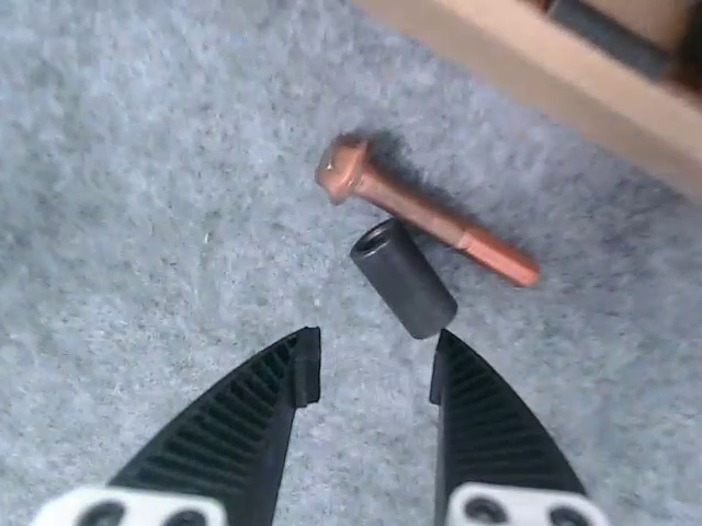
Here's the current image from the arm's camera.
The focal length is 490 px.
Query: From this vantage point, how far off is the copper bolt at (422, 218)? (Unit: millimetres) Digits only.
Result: 142
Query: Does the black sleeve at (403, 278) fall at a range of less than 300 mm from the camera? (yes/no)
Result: yes
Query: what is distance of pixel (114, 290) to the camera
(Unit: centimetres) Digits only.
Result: 16.0
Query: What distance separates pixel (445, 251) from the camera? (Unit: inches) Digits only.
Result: 6.2
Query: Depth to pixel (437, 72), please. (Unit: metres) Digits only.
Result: 0.138
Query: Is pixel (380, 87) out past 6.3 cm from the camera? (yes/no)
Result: yes
